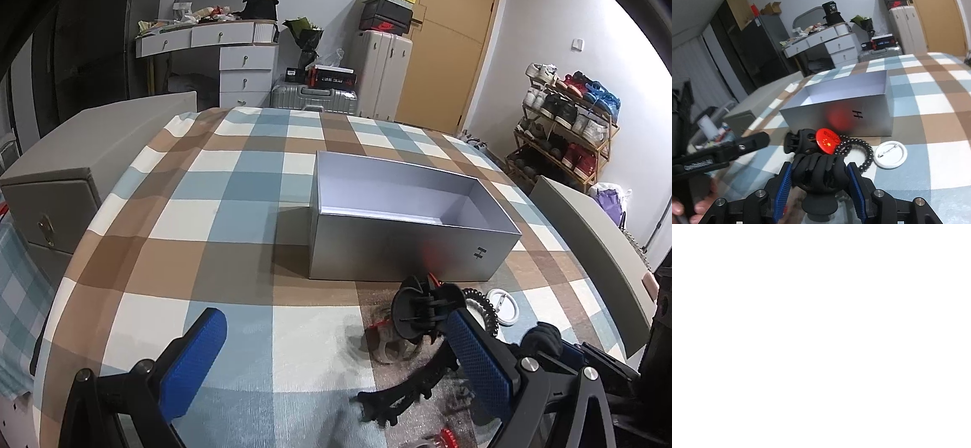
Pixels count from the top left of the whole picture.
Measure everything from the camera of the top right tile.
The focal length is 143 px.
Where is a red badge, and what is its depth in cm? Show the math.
Location: (827, 141)
Edge pixels: (815, 133), (836, 147)
Size in the image = sqrt((836 - 815)^2 + (147 - 133)^2) = 25 px
Physical size ≈ 3.4 cm
Distance from the camera = focal length * physical size / size in the image = 143 * 3.4 / 25 = 19.4 cm
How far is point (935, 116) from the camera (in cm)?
16.5
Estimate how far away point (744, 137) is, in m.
0.138
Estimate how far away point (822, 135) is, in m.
0.185
